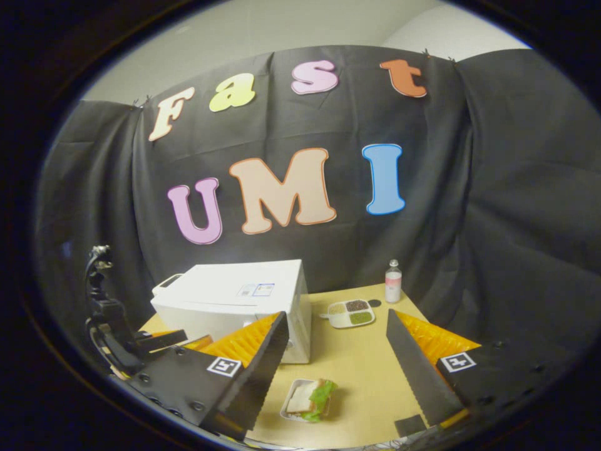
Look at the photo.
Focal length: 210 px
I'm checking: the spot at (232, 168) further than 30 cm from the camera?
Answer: yep
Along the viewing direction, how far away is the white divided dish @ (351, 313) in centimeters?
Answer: 63.0
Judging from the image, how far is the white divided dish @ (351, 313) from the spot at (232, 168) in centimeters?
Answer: 74.8
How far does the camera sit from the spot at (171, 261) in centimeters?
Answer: 85.6
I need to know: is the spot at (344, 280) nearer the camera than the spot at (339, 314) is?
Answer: nope
